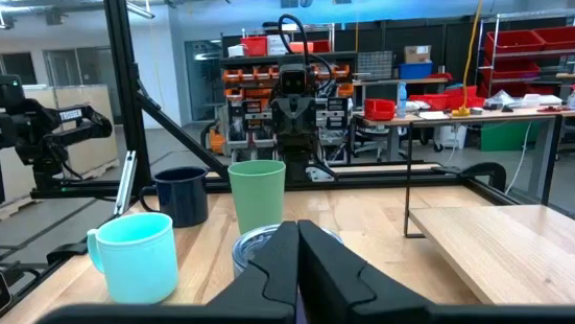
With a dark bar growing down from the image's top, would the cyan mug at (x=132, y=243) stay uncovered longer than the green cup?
yes
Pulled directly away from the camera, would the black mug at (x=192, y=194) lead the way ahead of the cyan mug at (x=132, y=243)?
yes
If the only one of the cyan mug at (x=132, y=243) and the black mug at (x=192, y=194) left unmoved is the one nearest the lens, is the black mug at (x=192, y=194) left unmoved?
no
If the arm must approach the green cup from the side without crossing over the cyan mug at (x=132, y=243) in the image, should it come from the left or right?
right
